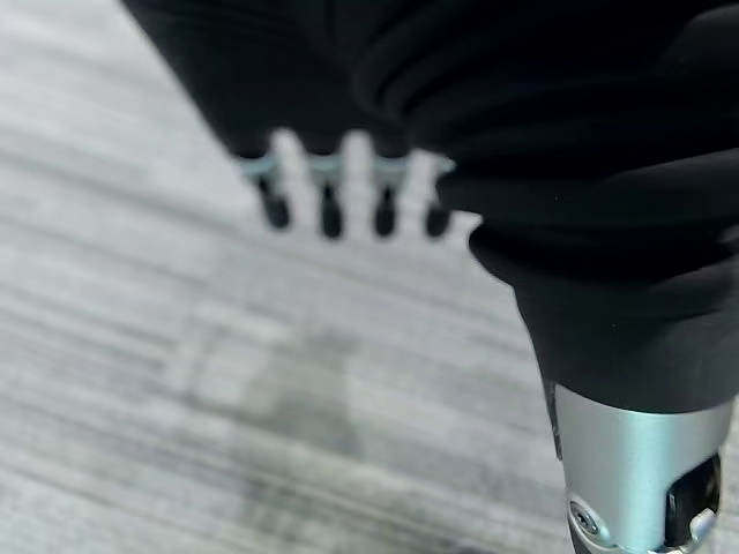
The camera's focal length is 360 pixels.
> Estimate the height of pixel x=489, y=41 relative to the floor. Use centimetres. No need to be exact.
33 centimetres
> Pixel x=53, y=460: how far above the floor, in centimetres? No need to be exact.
0 centimetres
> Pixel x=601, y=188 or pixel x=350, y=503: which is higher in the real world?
Pixel x=601, y=188
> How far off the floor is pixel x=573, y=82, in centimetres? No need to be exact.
33 centimetres
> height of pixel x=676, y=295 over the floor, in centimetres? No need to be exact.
31 centimetres
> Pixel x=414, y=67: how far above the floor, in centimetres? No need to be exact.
32 centimetres
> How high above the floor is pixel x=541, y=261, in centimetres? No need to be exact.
30 centimetres
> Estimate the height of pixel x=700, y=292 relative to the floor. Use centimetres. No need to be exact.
31 centimetres
